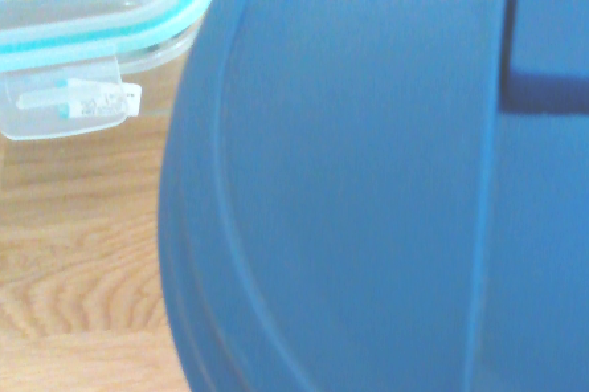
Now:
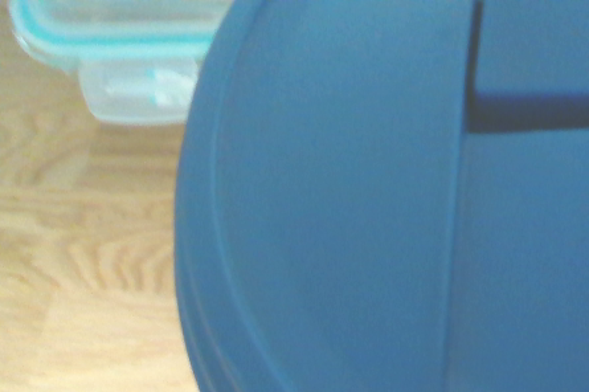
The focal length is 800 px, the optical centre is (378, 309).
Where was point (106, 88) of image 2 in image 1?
[14, 103]
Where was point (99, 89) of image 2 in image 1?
[6, 106]
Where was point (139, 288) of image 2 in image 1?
[85, 328]
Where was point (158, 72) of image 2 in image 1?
[69, 78]
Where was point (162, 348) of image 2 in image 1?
[125, 391]
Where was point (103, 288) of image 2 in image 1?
[44, 334]
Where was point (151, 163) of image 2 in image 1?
[74, 187]
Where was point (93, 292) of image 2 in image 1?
[32, 341]
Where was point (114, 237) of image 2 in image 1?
[46, 276]
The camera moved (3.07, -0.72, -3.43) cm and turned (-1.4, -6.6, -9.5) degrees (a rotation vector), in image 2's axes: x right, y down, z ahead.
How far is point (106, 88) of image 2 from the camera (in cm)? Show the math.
In image 1: (14, 103)
Lens distortion: small
With the camera's turn undone = (14, 103) rotated by (1.4, 6.6, 9.5) degrees = (156, 43)
Parallax in x = 156 - 106 = 50 px
Pixels from centre = 156 - 378 = -222 px
Depth = (focal length * move right - pixels from centre * move ahead) / parallax = (800 * 3.07 - (-222) * (-3.43)) / 50 = (2456 - 761.46) / 50 = 1694.54 / 50 = 33.9 cm
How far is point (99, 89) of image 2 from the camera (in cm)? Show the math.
In image 1: (6, 106)
Lens distortion: small
With the camera's turn undone = (6, 106) rotated by (1.4, 6.6, 9.5) degrees = (148, 45)
Parallax in x = 148 - 99 = 49 px
Pixels from centre = 148 - 378 = -230 px
Depth = (focal length * move right - pixels from centre * move ahead) / parallax = (800 * 3.07 - (-230) * (-3.43)) / 49 = (2456 - 788.9) / 49 = 1667.1 / 49 = 34.0 cm
